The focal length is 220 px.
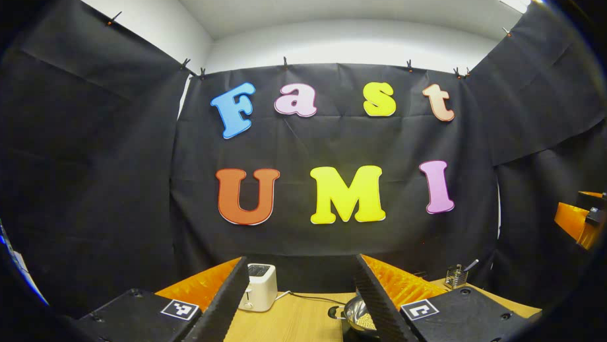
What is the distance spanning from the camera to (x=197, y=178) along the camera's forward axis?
3.076ft

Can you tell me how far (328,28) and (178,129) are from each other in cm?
155.8

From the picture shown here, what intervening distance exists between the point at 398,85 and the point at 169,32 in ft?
6.054

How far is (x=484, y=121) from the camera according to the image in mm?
919

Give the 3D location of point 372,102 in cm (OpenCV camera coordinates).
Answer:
(37.2, -42.2, 104.0)

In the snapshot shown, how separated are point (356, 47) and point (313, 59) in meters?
0.392

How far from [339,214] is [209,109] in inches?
35.48

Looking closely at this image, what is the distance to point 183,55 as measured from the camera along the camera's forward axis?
131.6 cm

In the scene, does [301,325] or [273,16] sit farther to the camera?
[273,16]

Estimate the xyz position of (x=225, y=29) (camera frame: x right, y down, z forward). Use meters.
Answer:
(-0.806, -1.633, 1.576)

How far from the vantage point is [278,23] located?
158.3cm

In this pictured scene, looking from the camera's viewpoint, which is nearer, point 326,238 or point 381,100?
point 326,238

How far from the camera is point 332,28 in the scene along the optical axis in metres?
1.444

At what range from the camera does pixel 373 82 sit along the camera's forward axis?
106.5 cm

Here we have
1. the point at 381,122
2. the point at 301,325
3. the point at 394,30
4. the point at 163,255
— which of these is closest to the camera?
the point at 301,325

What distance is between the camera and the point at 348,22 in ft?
4.725

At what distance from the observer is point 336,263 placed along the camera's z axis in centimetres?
85.9

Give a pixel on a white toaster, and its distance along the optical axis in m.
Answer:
(258,286), 0.545 m
